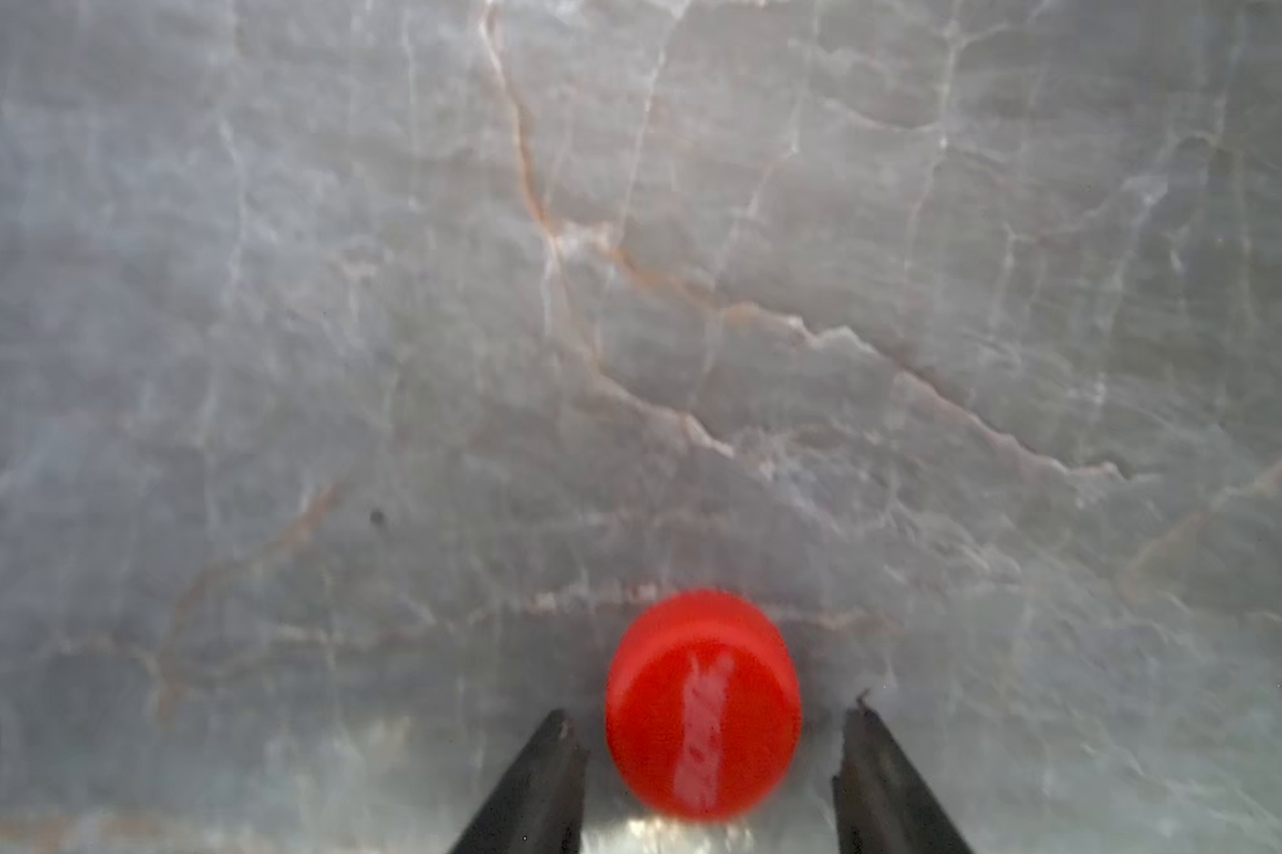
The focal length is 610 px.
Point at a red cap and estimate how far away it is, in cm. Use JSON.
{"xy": [703, 707], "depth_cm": 8.7}
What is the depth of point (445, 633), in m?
0.096
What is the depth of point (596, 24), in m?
0.091
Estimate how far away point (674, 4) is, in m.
0.092
